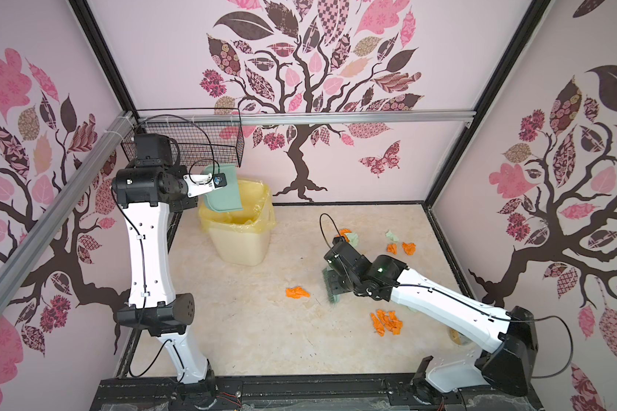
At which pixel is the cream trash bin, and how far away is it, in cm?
(236, 246), 94.5 cm
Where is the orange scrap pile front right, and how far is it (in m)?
(382, 321), 0.877 m
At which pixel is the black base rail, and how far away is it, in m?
(395, 392), 0.751 m
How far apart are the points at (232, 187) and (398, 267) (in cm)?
53.8
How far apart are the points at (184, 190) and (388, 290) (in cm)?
49.4
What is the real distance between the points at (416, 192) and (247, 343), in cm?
99.8
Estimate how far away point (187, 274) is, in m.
1.017
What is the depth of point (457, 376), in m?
0.560
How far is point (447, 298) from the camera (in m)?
0.474
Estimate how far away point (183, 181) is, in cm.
61.9
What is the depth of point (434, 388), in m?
0.634
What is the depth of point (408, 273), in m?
0.523
